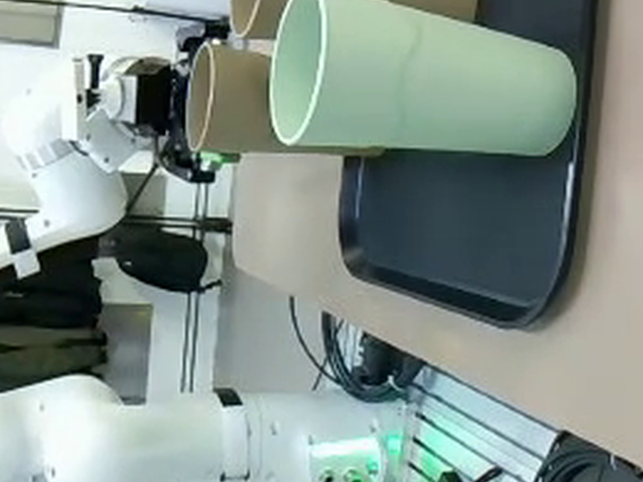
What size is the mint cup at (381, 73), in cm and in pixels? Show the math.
True span ≈ 17.4 cm
Edge pixels: (272, 60), (574, 98)
Apparent span = sqrt((574 - 272)^2 + (98 - 60)^2) = 304 px
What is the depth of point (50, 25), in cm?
402.9
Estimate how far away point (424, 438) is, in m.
0.967
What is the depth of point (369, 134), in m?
0.463
